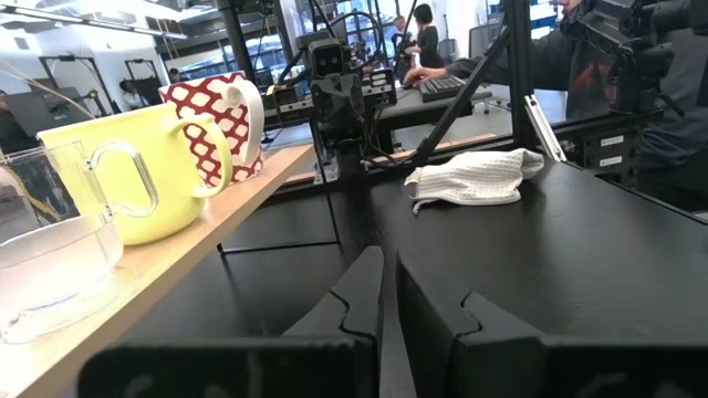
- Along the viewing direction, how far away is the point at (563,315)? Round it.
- Roughly 31 cm
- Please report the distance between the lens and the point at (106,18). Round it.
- Roughly 441 cm
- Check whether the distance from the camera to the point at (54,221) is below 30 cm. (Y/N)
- Y
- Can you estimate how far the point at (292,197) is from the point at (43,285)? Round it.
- Roughly 59 cm
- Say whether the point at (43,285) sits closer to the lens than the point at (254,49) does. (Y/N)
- Y
